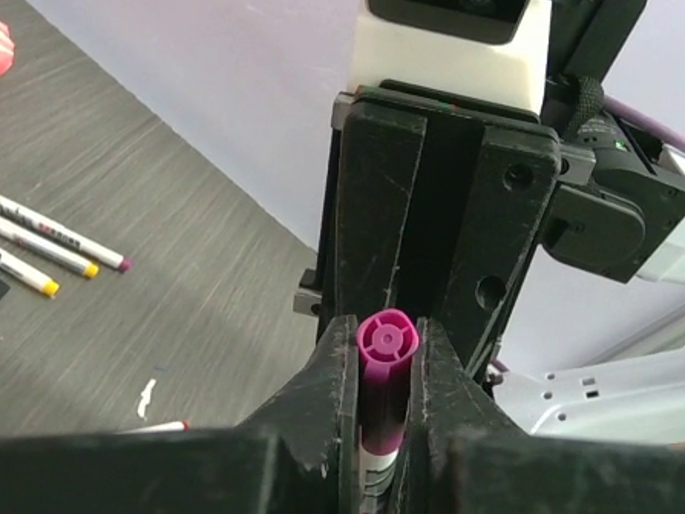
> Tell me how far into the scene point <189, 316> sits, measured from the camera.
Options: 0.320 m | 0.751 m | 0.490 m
0.490 m
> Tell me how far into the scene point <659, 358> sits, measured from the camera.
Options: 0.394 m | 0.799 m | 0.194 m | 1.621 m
0.394 m
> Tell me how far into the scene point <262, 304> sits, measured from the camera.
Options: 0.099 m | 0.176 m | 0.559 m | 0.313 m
0.559 m
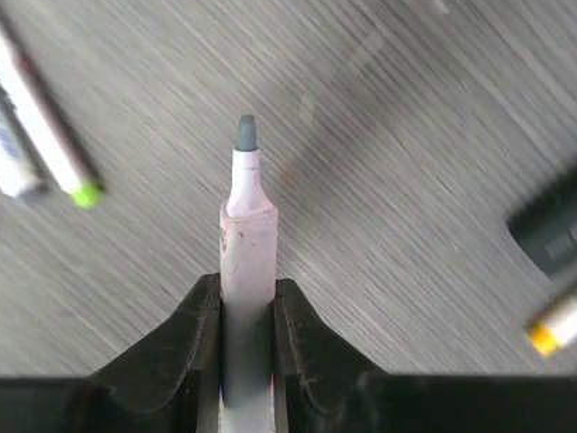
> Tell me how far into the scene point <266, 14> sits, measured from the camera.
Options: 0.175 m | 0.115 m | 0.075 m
0.175 m
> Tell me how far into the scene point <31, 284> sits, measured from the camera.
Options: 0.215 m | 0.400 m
0.215 m
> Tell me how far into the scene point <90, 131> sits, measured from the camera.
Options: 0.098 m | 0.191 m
0.191 m
